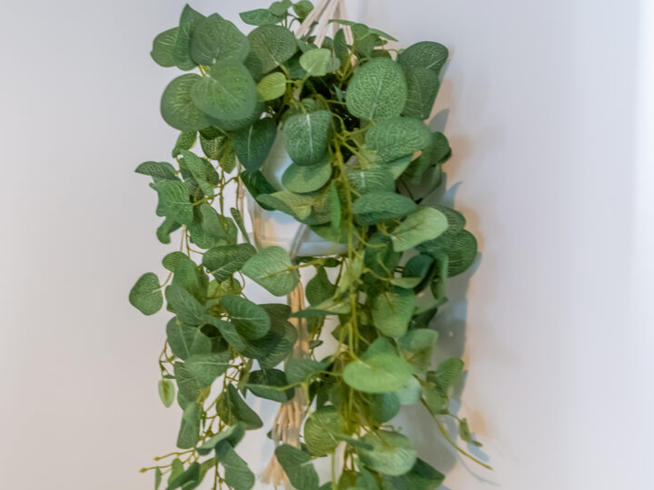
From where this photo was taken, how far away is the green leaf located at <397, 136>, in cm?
59.8
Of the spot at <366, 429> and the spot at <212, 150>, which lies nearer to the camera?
spot at <366, 429>
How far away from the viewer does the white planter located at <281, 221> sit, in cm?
69.0
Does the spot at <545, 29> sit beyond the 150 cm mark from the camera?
no
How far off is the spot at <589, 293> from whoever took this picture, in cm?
61.6
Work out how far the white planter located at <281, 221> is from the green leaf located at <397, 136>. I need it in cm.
13.6
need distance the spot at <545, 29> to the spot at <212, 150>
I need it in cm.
29.8
